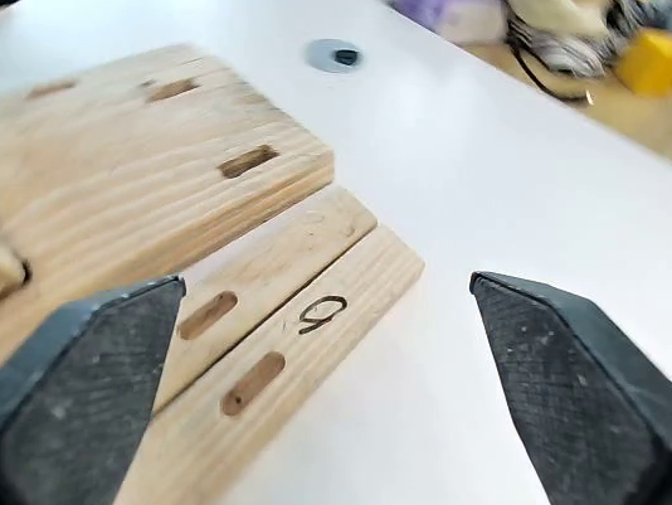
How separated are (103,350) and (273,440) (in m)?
0.116

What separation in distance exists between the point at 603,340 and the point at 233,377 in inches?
5.26

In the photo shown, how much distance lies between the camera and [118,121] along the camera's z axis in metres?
0.221

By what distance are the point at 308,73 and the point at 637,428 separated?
0.355 metres

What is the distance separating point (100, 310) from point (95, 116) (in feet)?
0.663

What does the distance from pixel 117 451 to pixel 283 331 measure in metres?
0.108

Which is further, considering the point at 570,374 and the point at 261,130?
the point at 261,130

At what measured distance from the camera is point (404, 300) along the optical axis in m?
0.220

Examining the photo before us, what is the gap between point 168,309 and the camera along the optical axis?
0.093 meters

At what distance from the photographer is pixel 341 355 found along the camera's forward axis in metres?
0.174

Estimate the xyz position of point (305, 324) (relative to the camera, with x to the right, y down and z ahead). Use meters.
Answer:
(-0.015, 0.034, 0.177)

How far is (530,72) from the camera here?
17.80 inches

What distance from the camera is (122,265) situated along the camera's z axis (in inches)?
6.60

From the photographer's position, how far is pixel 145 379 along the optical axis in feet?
0.255

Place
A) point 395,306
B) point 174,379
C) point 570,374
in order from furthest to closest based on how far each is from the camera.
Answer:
point 395,306 > point 174,379 > point 570,374

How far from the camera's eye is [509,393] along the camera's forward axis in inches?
3.31

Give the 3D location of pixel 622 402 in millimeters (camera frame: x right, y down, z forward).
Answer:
(40, 21, 54)

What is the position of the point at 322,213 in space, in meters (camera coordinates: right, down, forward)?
(-0.008, -0.022, 0.221)

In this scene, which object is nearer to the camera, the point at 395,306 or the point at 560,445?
the point at 560,445

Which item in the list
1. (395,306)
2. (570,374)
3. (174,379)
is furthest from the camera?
(395,306)

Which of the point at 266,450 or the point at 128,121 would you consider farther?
the point at 128,121

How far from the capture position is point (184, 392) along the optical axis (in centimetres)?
15.0
